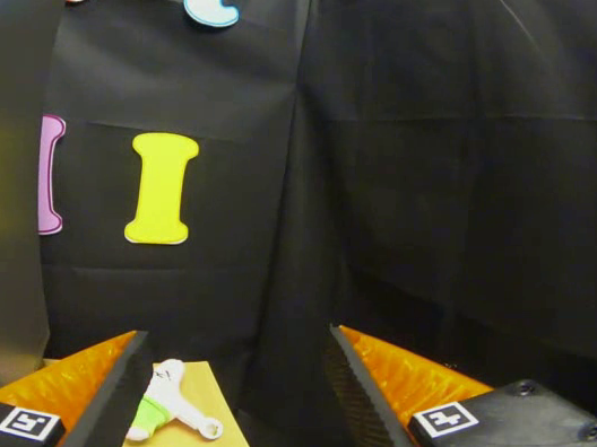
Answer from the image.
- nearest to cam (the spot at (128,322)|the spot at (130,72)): The spot at (130,72).
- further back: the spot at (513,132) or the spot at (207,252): The spot at (207,252).
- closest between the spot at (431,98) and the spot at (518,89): The spot at (518,89).
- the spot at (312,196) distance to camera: 83 cm.
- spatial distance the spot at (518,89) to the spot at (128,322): 94 cm.
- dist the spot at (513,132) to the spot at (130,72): 73 cm.
